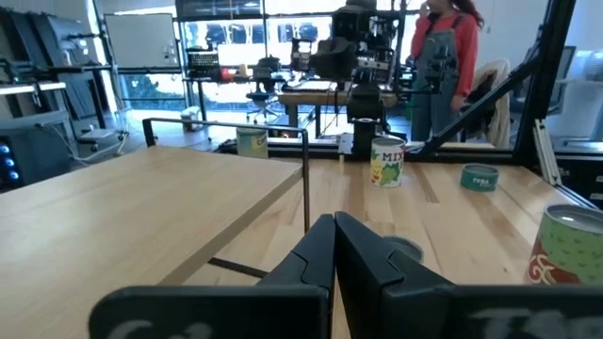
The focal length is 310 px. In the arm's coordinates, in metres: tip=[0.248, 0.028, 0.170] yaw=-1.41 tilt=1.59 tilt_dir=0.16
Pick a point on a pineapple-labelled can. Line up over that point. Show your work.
Pineapple-labelled can: at (566, 259)
Going straight down, the gripper lands at: (330, 309)
Offset right in the picture ≈ 0.253 m
Offset up in the picture ≈ 0.163 m
Picture right, in the arm's axes = (cos(yaw), sin(yaw)) = (cos(-1.41), sin(-1.41)) = (0.160, -0.987)
Picture up, in the arm's axes = (-sin(yaw), cos(yaw)) = (0.987, 0.160)
Move = offset right × picture right + offset up × picture up = 0.253 × (0.160, -0.987) + 0.163 × (0.987, 0.160) = (0.201, -0.224) m
New position = tip + move = (0.248, 0.028) + (0.201, -0.224) = (0.449, -0.196) m
Distance to move = √(0.201² + (-0.224)²) = 0.301 m
Already lined up (within 0.02 m)? 0.301 ≥ 0.02, so no
